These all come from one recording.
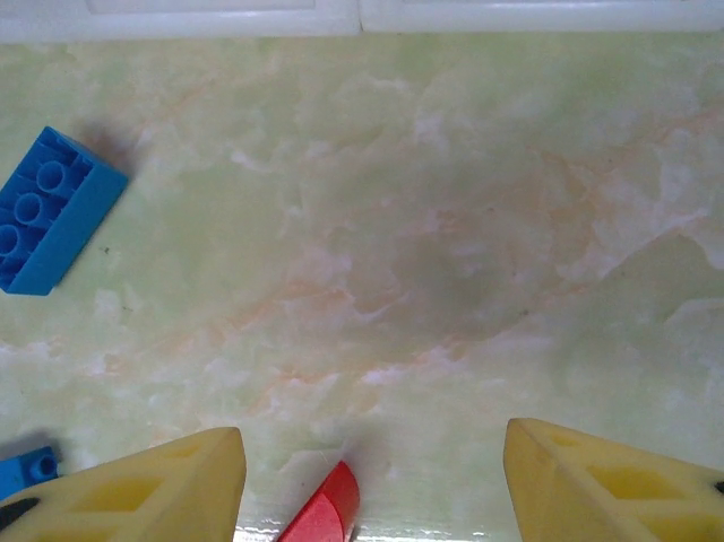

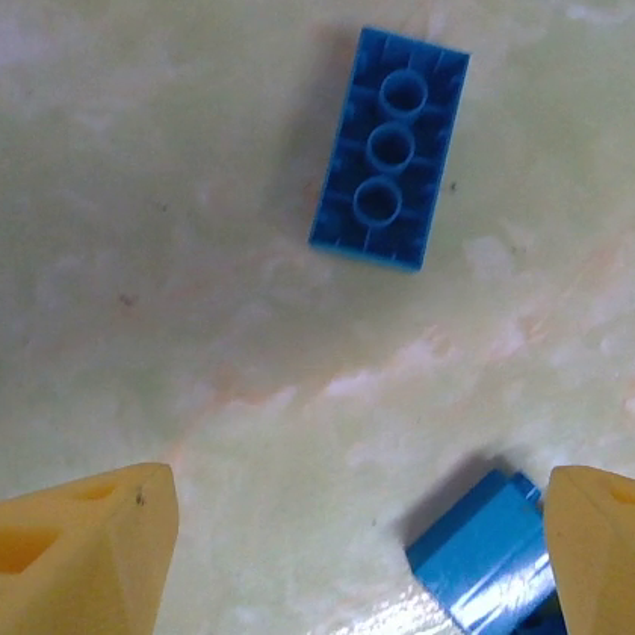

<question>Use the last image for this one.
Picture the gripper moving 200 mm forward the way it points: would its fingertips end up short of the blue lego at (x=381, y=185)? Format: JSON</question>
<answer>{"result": false}</answer>
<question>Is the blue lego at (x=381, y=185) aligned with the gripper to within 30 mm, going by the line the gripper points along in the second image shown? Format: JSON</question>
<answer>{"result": true}</answer>
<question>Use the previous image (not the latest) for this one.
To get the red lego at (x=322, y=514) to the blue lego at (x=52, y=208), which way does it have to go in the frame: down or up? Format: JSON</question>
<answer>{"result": "up"}</answer>
